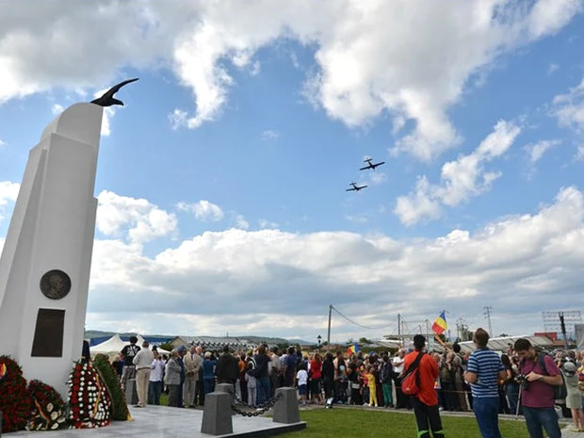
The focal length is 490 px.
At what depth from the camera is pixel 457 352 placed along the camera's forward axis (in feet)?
48.9

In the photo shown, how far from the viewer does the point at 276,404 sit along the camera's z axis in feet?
37.6

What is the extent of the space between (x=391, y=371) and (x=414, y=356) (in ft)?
28.5

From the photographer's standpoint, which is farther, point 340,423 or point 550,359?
point 340,423

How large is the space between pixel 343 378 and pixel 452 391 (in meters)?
3.86

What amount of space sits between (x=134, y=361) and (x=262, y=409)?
4.59 metres

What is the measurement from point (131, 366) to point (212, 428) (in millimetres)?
8393

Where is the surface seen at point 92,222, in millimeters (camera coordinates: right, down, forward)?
(-4909, 93, 12082)

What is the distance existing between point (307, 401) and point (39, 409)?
984cm

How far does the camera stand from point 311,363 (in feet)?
56.7

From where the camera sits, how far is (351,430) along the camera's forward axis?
1076cm

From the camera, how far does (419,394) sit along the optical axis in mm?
7389

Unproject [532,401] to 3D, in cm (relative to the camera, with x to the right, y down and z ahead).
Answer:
(315, 239, 651)

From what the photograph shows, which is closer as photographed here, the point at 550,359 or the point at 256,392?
the point at 550,359

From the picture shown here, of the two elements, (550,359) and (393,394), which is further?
(393,394)

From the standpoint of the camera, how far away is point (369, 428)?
11.2 meters

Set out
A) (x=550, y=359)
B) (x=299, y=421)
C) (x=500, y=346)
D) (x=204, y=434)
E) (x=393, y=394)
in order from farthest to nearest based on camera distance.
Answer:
(x=500, y=346) → (x=393, y=394) → (x=299, y=421) → (x=204, y=434) → (x=550, y=359)

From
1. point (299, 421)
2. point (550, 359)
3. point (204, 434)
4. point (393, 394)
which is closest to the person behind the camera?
point (550, 359)

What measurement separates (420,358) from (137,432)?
5.88m

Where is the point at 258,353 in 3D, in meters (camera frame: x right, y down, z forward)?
(-1.10, 4.41, 16.13)

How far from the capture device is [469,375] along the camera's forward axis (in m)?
6.91

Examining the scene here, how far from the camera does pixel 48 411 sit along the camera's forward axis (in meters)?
10.1

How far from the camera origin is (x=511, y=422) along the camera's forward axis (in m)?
12.0
